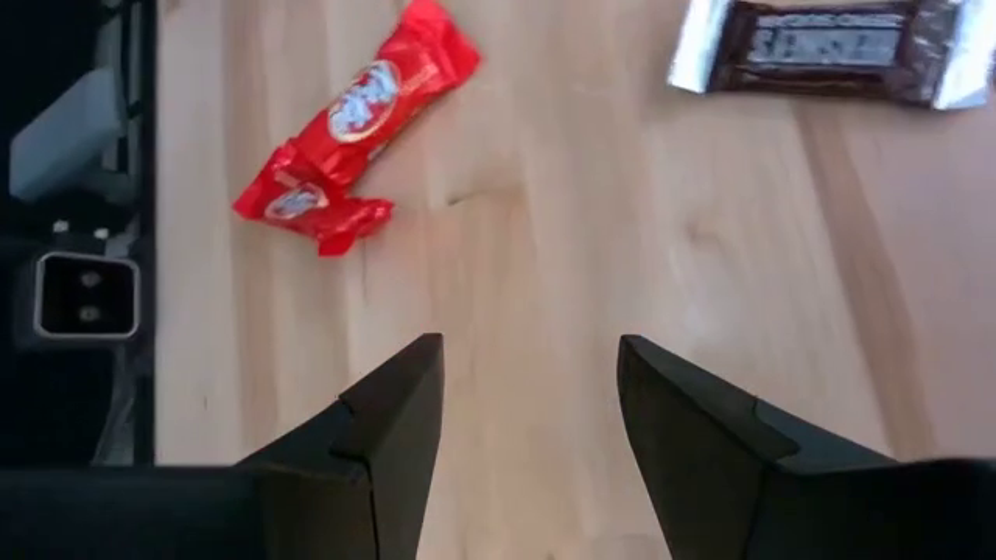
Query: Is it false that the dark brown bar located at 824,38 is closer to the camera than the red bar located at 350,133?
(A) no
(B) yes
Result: A
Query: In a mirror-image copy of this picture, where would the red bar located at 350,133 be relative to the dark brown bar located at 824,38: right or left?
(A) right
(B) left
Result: A
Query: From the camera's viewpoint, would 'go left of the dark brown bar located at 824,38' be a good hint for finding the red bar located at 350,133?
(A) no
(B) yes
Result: B
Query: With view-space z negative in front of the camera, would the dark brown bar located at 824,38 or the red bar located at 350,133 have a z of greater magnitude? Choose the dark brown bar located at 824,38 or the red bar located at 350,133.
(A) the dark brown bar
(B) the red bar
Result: B
